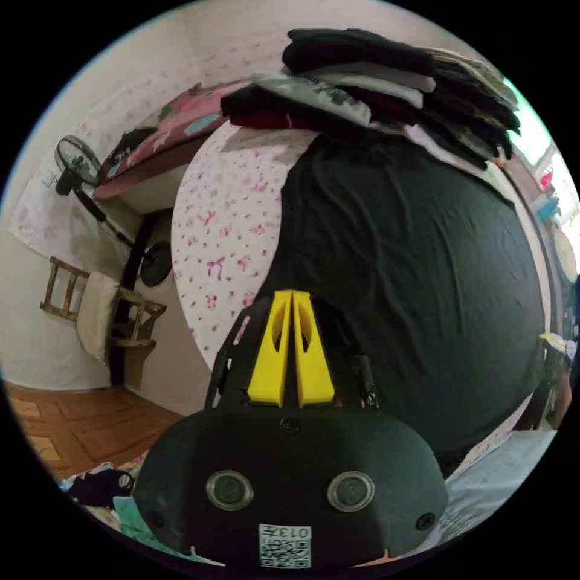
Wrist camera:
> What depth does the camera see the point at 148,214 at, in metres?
1.037 m.
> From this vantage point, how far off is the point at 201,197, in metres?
0.226 m.
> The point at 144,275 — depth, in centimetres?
103.3 cm.
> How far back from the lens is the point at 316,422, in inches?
1.8 in.
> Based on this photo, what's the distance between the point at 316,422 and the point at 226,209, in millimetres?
252 mm.
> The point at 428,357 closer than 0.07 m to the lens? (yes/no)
No.
